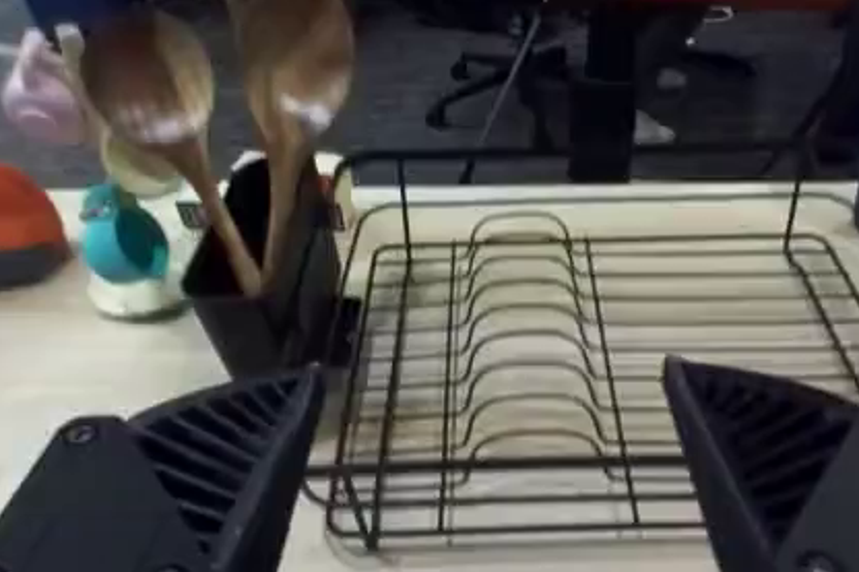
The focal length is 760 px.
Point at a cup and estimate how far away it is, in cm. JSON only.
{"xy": [124, 240], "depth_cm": 54.5}
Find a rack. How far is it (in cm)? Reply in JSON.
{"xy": [527, 292], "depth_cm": 60.3}
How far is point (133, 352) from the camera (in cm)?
56.7
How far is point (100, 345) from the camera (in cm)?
57.3
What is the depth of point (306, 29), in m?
0.462
